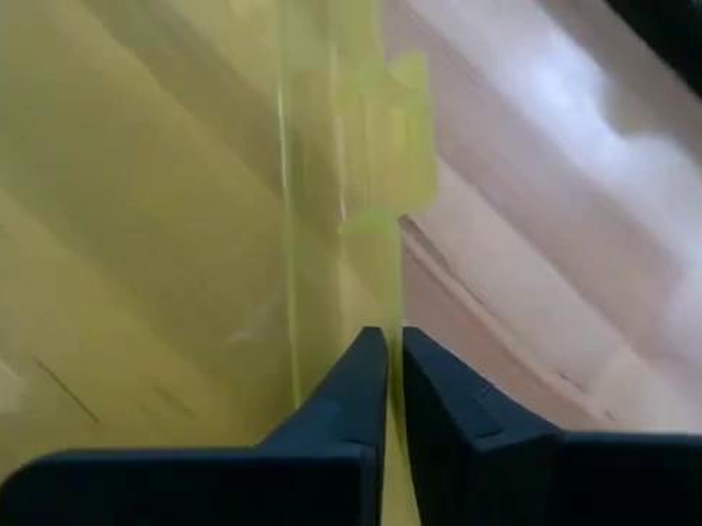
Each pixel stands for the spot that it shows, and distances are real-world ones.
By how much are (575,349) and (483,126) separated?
7.1 centimetres

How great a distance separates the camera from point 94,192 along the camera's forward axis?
11.0cm

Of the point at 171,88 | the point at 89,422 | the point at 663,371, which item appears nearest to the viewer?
the point at 89,422

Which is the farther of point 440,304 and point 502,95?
point 502,95

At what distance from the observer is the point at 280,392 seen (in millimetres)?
111

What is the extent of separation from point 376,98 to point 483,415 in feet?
0.325

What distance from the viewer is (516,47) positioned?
0.504 feet

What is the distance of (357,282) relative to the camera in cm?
12.2

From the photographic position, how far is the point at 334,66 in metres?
0.135

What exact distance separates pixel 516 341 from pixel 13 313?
122mm

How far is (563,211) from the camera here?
144 mm

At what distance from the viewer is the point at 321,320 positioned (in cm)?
11.8

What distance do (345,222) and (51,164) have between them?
0.235 ft

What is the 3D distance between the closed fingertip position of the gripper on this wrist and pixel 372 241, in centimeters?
3.0

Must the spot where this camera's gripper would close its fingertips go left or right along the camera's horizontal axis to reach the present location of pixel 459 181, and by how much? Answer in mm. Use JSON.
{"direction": "right", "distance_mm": 22}

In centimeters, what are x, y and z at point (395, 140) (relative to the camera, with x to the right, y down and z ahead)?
(1.3, -3.5, 13.4)

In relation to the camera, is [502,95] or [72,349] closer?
[72,349]

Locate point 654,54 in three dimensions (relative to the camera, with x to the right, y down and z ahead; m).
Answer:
(0.109, -0.075, 0.170)

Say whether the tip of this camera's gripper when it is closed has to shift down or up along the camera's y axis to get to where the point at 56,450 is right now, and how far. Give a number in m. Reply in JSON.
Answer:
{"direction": "down", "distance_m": 0.020}

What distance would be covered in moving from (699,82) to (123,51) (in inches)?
7.42

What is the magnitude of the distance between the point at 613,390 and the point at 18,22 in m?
0.184

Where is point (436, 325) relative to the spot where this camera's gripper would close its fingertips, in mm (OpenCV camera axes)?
(13, -2, 16)

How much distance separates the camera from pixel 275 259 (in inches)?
4.65

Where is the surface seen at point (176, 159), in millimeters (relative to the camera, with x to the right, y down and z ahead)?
(-43, -26, 117)

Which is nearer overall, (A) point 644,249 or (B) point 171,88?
(B) point 171,88

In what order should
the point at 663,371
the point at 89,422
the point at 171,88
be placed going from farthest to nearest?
the point at 663,371
the point at 171,88
the point at 89,422

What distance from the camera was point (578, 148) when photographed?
0.495ft
